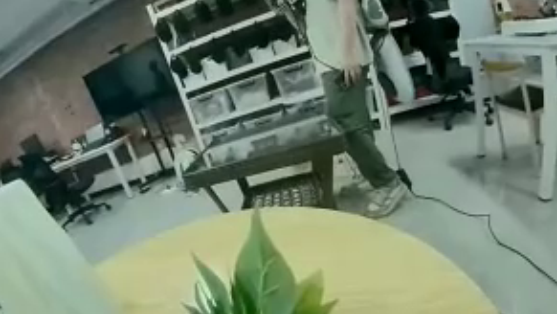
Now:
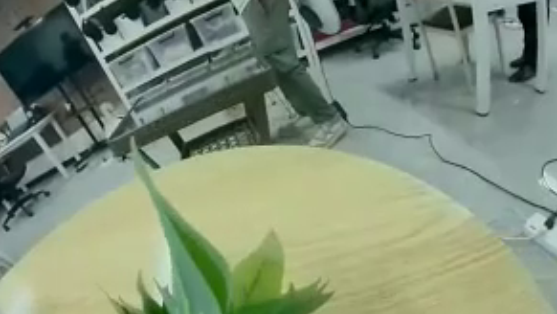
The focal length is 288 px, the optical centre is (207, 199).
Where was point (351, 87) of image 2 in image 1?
[419, 156]
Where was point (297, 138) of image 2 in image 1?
[358, 200]
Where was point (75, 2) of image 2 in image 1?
[167, 39]
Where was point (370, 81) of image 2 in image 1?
[439, 152]
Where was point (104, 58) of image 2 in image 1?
[185, 93]
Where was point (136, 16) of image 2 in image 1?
[222, 60]
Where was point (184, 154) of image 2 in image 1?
[247, 199]
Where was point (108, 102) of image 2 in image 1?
[181, 134]
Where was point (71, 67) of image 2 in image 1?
[153, 96]
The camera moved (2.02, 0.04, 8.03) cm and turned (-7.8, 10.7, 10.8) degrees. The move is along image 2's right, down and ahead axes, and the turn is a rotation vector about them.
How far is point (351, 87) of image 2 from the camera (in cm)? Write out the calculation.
Same point in image 1: (419, 156)
Lens distortion: too large to triangulate
Depth by eye ≈ 201.9 cm
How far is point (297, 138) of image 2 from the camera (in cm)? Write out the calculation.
Same point in image 1: (358, 200)
Lens distortion: too large to triangulate
Depth by eye ≈ 170.7 cm
